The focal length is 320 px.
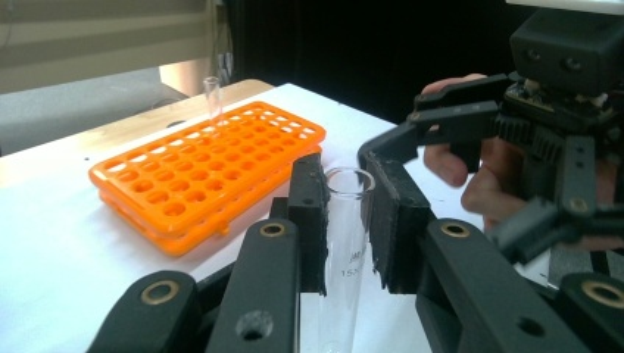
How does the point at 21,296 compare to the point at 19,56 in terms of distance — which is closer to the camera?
the point at 21,296

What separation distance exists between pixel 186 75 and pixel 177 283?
7.103ft

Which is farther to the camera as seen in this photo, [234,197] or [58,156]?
[58,156]

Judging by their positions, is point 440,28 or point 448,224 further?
point 440,28

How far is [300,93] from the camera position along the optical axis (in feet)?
2.066

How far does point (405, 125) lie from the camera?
190 mm

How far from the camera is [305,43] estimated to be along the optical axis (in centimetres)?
134.8

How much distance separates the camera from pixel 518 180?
0.205 metres

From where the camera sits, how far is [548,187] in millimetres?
184

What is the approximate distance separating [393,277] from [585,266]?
354mm

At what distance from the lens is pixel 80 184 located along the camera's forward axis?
13.78 inches

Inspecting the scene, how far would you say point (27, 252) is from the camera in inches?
10.82

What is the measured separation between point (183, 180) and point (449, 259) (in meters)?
0.280

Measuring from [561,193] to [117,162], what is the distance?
1.131 ft

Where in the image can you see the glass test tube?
(346, 249)

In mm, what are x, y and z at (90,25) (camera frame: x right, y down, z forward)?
(-904, -616, 1294)

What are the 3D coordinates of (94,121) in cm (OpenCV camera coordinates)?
(-116.4, -29.6, 170.3)

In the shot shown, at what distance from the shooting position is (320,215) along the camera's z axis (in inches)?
3.17
